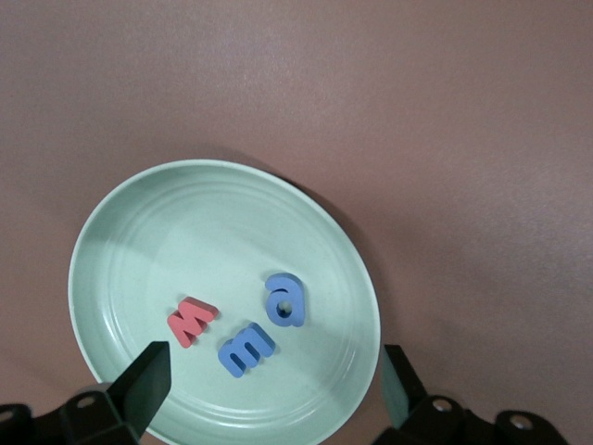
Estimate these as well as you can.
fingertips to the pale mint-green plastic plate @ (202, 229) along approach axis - 2.8 inches
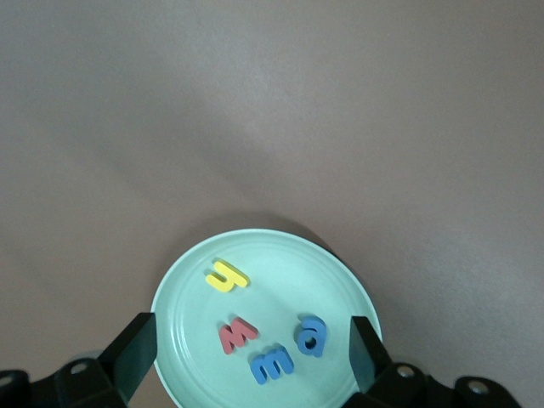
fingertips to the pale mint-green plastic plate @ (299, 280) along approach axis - 4.9 inches
